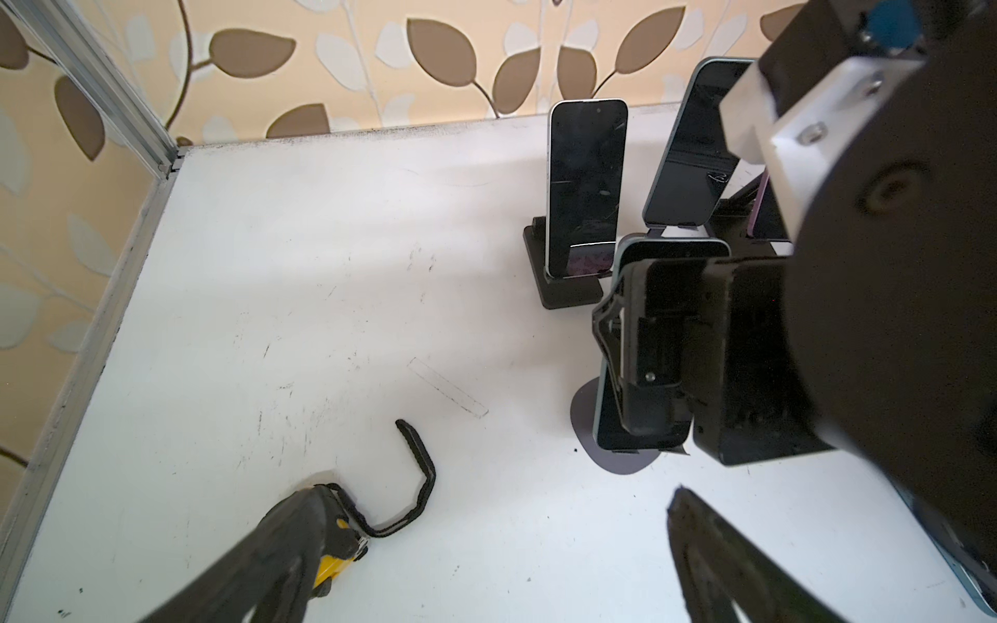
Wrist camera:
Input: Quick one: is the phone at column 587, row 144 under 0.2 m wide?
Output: Yes.
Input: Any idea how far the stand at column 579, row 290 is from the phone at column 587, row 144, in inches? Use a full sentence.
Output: The stand at column 579, row 290 and the phone at column 587, row 144 sit about 5.7 in from each other.
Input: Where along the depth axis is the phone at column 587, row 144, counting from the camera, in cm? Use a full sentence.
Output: Looking through the camera, the phone at column 587, row 144 is about 30.1 cm away.
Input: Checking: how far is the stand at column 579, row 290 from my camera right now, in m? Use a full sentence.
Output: The distance from the camera to the stand at column 579, row 290 is 0.388 m.
